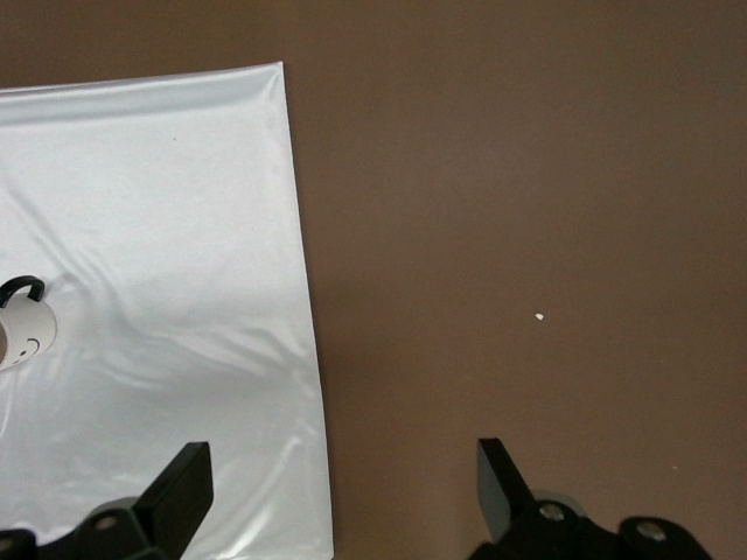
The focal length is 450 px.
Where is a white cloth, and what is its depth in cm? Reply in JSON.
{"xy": [148, 203], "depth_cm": 58.6}
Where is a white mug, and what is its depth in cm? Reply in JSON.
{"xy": [27, 317], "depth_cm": 56.6}
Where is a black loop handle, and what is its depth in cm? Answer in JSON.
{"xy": [12, 286], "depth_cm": 57.2}
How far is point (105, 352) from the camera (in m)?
0.611
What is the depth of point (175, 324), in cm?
60.6
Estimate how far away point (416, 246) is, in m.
0.593
